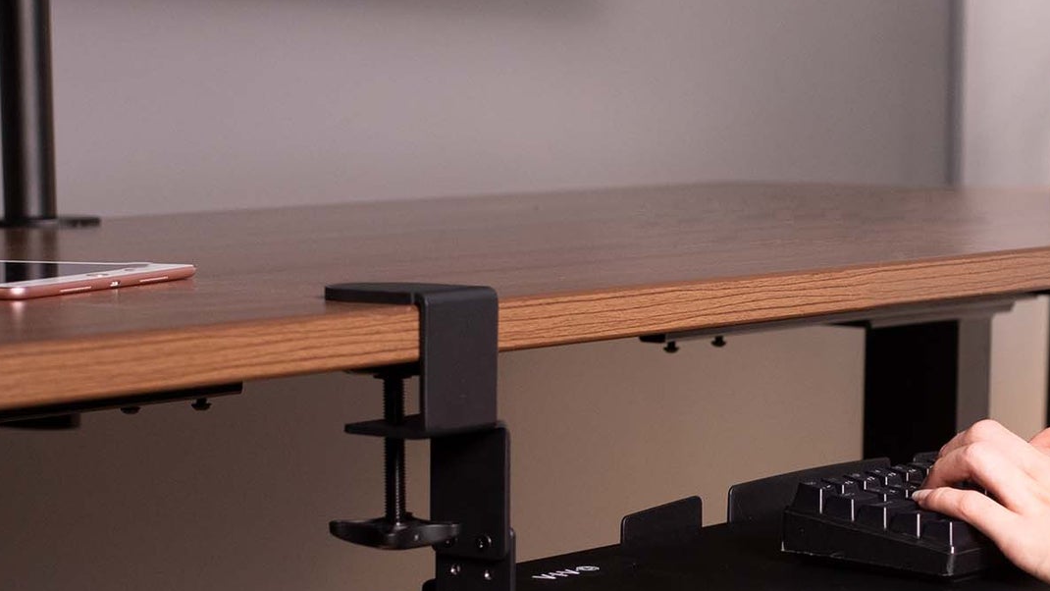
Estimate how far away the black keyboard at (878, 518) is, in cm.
119.5
